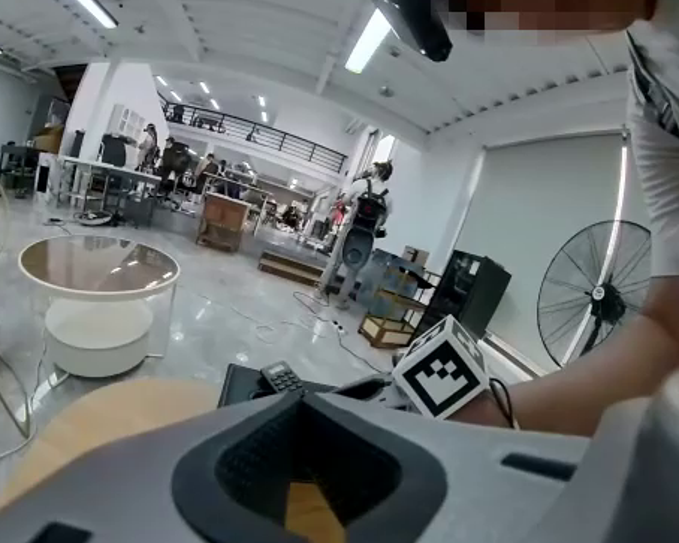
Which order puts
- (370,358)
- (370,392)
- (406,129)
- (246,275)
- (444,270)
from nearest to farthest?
(370,392), (370,358), (444,270), (246,275), (406,129)

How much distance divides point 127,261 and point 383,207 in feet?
7.340

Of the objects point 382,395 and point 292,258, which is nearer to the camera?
point 382,395

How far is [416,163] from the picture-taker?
370.0cm

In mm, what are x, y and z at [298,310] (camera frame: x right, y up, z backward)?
(-382, -367, -2071)

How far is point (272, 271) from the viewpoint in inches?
112.44

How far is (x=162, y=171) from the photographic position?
2.926 meters

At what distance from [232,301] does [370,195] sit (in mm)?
1716

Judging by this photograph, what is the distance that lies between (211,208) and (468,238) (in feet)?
10.885

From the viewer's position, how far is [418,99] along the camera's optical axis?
261.8cm

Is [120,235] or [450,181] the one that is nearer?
[120,235]

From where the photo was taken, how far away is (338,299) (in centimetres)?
281.9

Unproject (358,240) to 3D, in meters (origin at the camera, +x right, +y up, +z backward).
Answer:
(0.203, 0.337, -2.429)

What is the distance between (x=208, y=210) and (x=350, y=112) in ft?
8.354

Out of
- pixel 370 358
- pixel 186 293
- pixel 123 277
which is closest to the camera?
pixel 123 277

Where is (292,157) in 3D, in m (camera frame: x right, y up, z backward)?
(-1.272, 3.317, -6.063)

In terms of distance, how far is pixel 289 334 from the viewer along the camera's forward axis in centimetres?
156.5

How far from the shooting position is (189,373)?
2.643 feet

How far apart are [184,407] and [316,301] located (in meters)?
2.259

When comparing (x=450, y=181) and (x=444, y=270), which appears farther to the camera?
(x=450, y=181)

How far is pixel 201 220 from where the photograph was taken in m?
2.729

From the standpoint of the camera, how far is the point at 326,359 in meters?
1.445

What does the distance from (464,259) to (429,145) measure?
2.521 m
